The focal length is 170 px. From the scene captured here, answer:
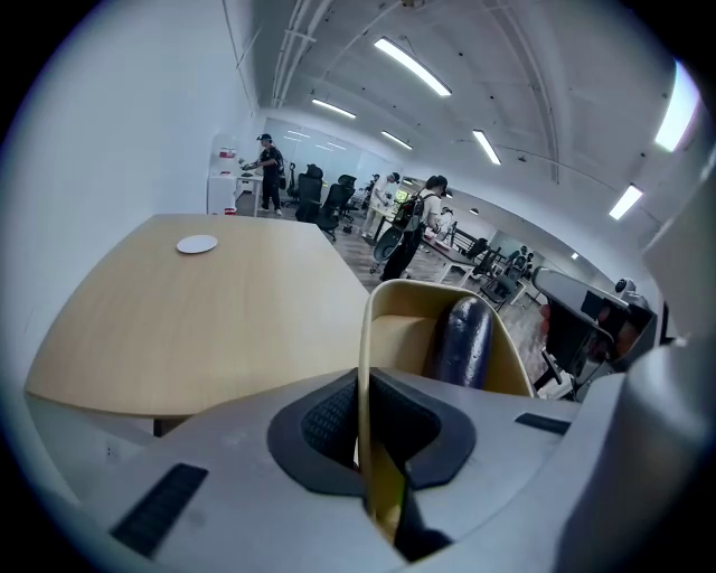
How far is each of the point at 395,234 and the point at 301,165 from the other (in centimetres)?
388.2

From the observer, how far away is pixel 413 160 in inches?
183.99

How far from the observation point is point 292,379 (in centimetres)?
27.1

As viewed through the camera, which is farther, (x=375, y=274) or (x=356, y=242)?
(x=356, y=242)

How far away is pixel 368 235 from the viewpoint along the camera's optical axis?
3.723 meters

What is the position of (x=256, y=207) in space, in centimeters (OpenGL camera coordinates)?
(-180.7, 136.0, -252.9)

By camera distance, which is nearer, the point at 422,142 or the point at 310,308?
the point at 310,308

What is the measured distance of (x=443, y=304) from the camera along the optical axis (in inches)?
6.34

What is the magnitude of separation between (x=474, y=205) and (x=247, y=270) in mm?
5606

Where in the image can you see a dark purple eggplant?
(463, 339)

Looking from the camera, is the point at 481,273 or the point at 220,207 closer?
the point at 220,207

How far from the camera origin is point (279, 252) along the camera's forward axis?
60.8cm

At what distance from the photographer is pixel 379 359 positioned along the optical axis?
5.76 inches

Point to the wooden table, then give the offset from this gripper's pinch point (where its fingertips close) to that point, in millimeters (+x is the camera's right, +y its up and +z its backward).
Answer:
[203,309], offset (-361, -1, -187)

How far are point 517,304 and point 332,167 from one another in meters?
6.625

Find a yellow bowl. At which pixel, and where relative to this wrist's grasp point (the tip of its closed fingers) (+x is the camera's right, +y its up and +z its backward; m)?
(393,341), offset (0.023, 0.000, -0.044)

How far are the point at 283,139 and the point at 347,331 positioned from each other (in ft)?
16.653

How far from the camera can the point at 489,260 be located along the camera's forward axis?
3.570 m

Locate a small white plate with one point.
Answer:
(198, 243)

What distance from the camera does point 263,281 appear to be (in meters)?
0.445

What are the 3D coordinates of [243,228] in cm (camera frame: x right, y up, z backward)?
(-53.7, 26.0, -66.5)
